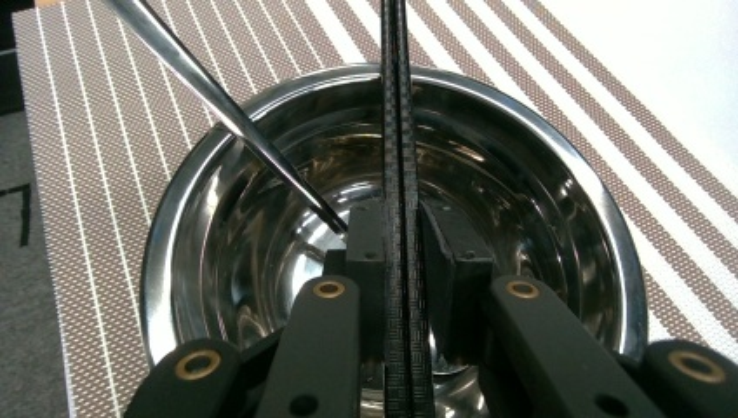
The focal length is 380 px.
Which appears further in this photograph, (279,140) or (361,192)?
(361,192)

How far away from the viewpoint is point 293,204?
14.2 cm

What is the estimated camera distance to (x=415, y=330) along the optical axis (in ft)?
0.258

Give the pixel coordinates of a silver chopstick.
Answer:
(216, 100)

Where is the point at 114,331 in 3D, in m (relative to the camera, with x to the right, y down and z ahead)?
(-0.095, 0.046, 0.140)

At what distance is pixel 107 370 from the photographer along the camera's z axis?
0.134 metres

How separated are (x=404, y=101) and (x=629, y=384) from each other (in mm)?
79

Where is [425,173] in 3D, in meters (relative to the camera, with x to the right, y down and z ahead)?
(0.023, -0.014, 0.152)

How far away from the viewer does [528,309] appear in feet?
0.213

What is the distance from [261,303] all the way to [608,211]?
114 mm

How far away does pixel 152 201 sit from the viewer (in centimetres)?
16.4

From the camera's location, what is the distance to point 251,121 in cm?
12.0

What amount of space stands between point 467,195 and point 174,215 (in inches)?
4.11

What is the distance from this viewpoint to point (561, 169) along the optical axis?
0.123 m

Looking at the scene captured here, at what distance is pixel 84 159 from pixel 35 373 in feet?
2.732

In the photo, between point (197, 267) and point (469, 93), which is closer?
point (197, 267)

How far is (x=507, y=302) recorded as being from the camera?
2.63 inches
